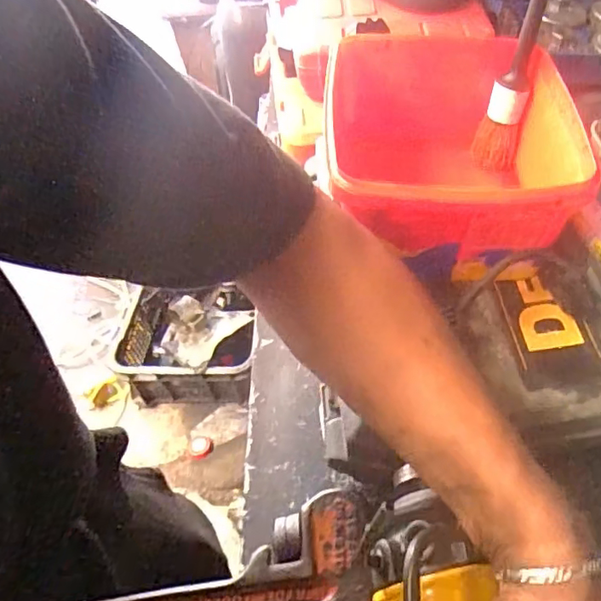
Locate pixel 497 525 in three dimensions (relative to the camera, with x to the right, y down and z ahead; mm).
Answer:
(100, 110, 273)

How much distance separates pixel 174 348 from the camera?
147.3cm

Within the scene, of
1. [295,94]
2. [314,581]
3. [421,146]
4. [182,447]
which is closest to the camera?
[314,581]

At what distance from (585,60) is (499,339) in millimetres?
345

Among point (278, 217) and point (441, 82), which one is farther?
point (441, 82)

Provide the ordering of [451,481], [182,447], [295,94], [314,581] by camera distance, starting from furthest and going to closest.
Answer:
[182,447] > [295,94] > [314,581] > [451,481]

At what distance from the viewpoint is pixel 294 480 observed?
1.536 ft

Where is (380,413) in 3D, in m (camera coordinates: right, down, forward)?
(0.046, 0.059, 0.300)

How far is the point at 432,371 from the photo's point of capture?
0.943ft

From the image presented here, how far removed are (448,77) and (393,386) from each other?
0.298 m

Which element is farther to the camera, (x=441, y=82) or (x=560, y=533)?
(x=441, y=82)

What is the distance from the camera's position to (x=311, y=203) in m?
0.296

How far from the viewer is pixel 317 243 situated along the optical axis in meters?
0.300

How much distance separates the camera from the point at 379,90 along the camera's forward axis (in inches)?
18.71

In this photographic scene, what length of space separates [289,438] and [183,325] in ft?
3.266

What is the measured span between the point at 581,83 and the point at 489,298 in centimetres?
30.9

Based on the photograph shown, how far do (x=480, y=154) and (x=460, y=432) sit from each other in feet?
0.984

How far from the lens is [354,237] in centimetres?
30.6

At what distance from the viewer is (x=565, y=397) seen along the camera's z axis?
0.368m

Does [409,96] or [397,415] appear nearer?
[397,415]

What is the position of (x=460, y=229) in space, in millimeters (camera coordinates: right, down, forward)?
(115, -51, 363)

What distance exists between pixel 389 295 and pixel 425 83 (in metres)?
0.260

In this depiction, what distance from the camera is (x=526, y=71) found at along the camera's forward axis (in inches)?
16.33
